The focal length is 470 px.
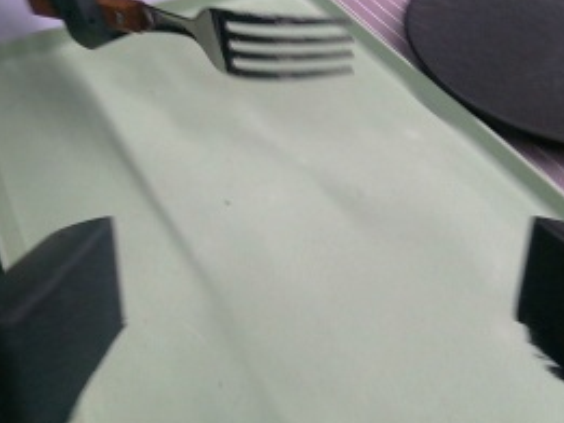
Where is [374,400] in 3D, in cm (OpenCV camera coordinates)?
(3.9, 7.9, 19.6)

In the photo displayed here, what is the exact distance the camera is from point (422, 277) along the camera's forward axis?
232 mm

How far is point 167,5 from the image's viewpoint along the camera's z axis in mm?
349

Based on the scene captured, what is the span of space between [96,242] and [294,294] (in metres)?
0.149

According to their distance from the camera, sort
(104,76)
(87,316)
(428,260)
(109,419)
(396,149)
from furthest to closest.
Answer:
(104,76)
(396,149)
(428,260)
(109,419)
(87,316)

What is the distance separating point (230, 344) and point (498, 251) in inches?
5.67

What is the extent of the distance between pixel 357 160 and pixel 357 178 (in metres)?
0.013

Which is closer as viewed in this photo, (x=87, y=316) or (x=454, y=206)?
(x=87, y=316)

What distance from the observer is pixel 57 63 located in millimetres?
313

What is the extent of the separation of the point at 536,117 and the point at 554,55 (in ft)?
0.259

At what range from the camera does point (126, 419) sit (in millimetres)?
185

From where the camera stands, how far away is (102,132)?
27.8 cm

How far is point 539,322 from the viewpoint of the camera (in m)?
0.089

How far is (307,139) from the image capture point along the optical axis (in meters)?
0.284

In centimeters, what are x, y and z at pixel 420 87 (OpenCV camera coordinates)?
(9.1, -8.2, 30.9)

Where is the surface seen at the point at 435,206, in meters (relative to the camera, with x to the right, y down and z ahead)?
(0.084, -0.003, 0.259)

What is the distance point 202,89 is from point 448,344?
0.692 feet

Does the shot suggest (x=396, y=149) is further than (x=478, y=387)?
Yes

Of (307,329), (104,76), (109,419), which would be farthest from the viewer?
(104,76)

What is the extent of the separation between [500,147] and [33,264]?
0.869 ft

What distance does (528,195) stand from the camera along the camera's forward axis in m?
0.263

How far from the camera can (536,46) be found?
34.0 cm

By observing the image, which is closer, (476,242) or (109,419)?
(109,419)
